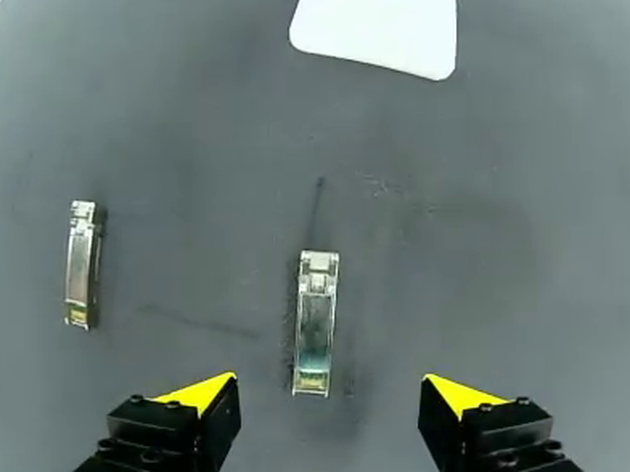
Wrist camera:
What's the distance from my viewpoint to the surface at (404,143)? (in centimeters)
14.3 centimeters.

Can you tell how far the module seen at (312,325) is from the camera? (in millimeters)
130 millimeters.

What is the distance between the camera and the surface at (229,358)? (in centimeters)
13.3 centimeters.

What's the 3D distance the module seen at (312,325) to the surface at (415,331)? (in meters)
0.044 meters.

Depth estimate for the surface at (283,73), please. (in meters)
0.145 meters.

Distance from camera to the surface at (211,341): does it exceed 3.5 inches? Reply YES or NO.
YES.

